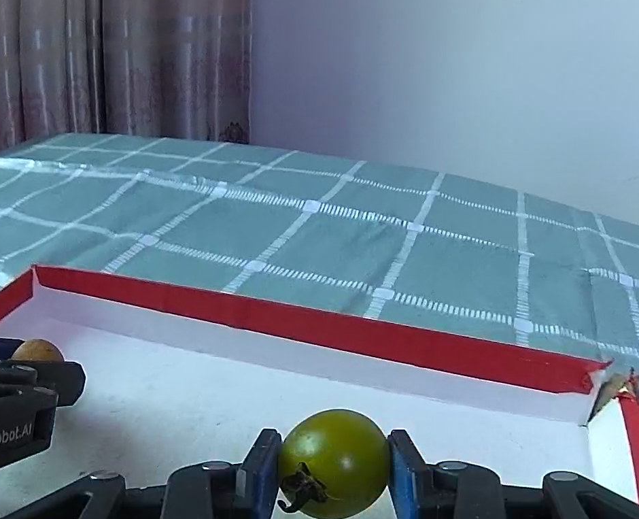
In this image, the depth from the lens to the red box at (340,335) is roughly 0.238 m.
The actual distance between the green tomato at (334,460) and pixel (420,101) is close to 1.070 m.
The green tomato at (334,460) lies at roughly 0.117 m from the camera.
